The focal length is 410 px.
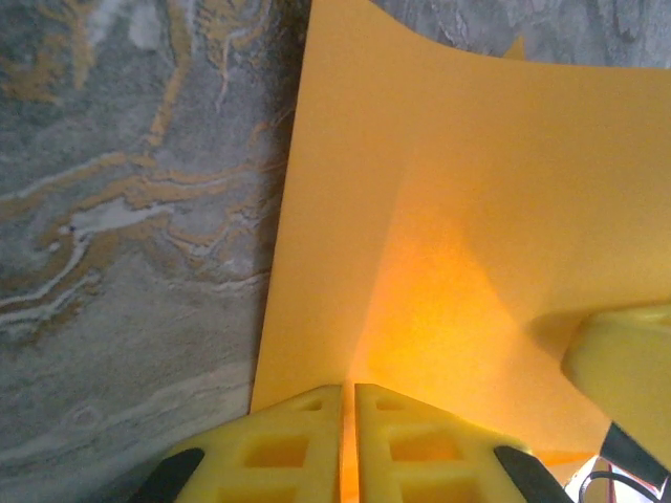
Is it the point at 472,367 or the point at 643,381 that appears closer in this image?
the point at 643,381

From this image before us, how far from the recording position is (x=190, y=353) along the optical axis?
0.206 ft

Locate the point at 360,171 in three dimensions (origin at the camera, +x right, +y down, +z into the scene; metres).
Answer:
(0.003, -0.014, 0.072)

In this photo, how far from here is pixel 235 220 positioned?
61 millimetres

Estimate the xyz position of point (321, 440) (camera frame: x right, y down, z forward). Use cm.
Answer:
(-0.3, 3.0, 6.6)

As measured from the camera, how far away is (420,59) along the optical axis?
0.244 ft

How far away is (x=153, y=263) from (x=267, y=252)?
0.060 ft

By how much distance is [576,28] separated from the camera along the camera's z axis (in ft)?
0.412

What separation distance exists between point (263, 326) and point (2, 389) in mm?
36

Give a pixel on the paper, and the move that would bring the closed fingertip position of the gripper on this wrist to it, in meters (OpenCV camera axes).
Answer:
[451,209], offset (0.023, -0.044, -0.004)

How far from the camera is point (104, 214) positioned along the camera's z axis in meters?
0.048

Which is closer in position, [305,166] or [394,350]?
[305,166]

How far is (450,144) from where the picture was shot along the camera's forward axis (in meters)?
0.084

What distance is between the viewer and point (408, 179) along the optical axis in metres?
0.081

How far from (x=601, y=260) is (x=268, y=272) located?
0.086 metres

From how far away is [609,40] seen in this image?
149mm

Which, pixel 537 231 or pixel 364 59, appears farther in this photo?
pixel 537 231
